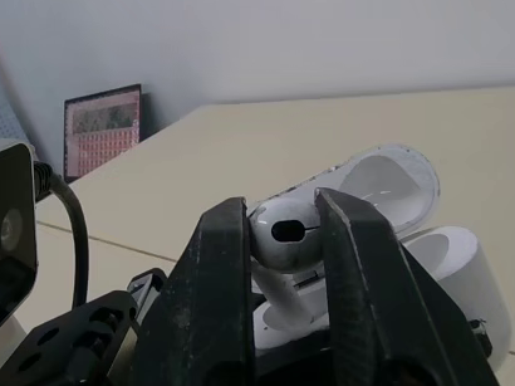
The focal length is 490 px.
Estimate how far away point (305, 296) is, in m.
0.10
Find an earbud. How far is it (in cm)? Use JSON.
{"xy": [285, 238], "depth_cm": 9.4}
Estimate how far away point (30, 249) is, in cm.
12.7
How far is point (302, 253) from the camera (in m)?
0.09
